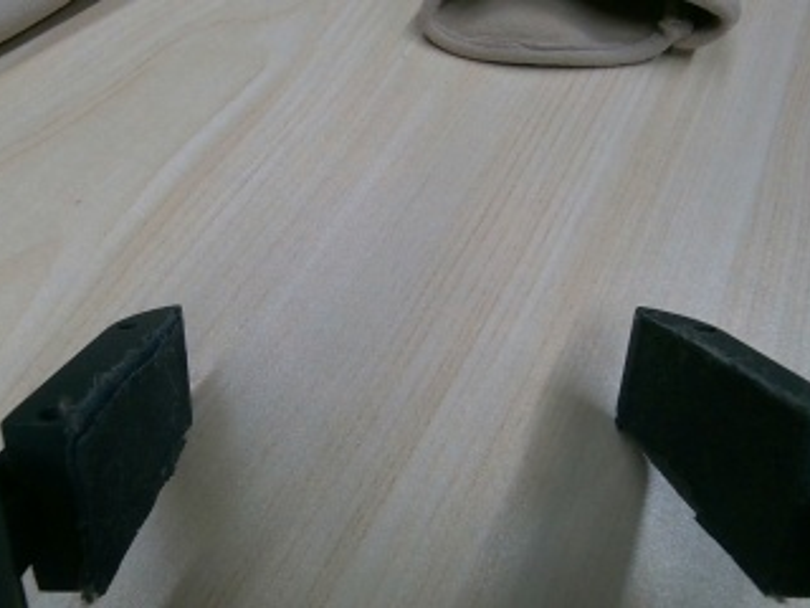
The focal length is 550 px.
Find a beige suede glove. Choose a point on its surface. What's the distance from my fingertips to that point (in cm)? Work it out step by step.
Where the fingertips would meet: at (406, 335), depth ≈ 11.2 cm
Beige suede glove: at (540, 31), depth ≈ 15.7 cm
Forward = object depth - fingertip depth = 15.7 - 11.2 = 4.5 cm
Right of the fingertips ≈ 4.3 cm
Down from the fingertips ≈ -8.5 cm
Total distance = √(forward² + right² + down²) = √(4.5² + 4.3² + (-8.5)²) = 10.5 cm
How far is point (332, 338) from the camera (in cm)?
11.1
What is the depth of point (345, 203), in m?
0.127
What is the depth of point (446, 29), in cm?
15.5
